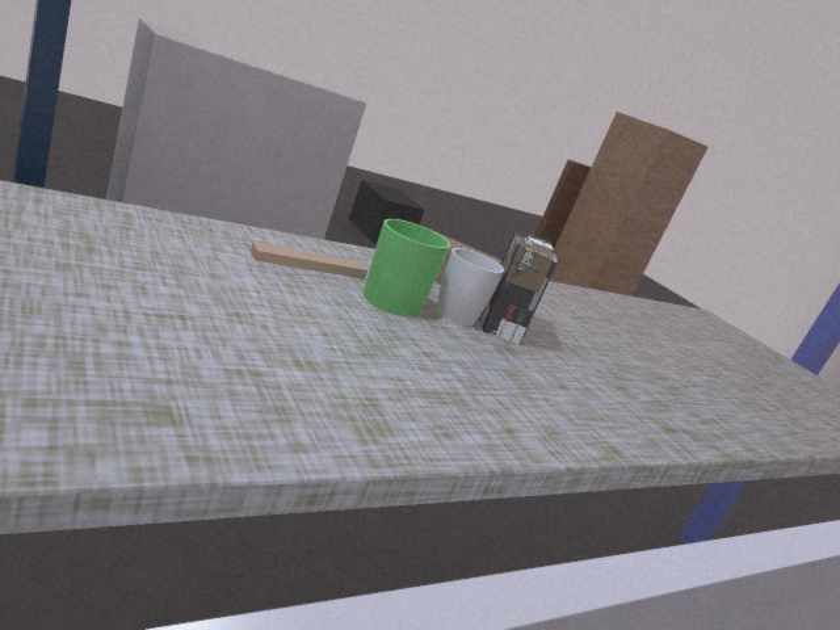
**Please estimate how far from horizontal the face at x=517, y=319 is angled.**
Around 90°

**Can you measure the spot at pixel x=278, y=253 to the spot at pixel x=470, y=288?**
Around 23.3 centimetres

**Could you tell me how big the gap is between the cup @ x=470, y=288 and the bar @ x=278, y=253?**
Around 9.6 centimetres

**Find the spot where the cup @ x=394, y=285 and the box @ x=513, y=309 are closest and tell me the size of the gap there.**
Around 7.9 centimetres

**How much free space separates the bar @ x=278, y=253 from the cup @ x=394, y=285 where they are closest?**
Around 2.5 centimetres

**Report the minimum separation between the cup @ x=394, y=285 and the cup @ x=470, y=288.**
Around 1.4 centimetres

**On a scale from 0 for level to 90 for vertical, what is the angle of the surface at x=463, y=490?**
Around 90°

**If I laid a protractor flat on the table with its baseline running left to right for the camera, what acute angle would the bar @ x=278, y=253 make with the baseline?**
Around 26°

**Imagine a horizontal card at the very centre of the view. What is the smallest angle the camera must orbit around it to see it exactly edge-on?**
Around 20°

